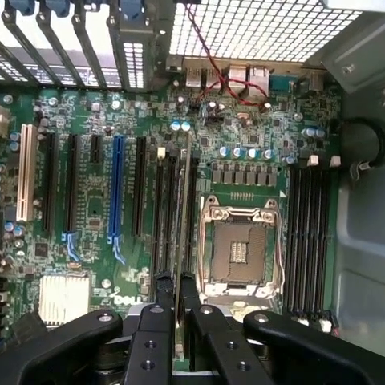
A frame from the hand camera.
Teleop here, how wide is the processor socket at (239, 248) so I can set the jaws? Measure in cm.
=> Approx. 4.9 cm.
